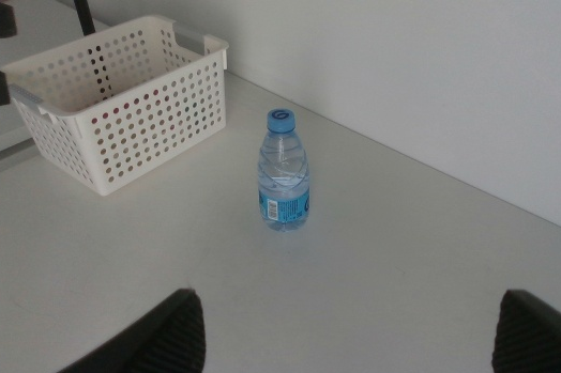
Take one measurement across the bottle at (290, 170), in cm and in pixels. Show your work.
Physical span ≈ 6.1 cm
Edges: (258, 170), (308, 170)
Span in pixels = 308 − 258 = 50 px
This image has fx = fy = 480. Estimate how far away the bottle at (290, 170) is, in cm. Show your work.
Distance = focal length × physical span / span in pixels = 480 × 6.1 / 50 = 58.6 cm
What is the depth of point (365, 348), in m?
0.512
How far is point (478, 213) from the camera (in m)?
0.673
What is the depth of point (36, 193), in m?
0.681
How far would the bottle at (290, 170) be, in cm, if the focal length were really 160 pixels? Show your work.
Distance = focal length × physical span / span in pixels = 160 × 6.1 / 50 = 19.5 cm
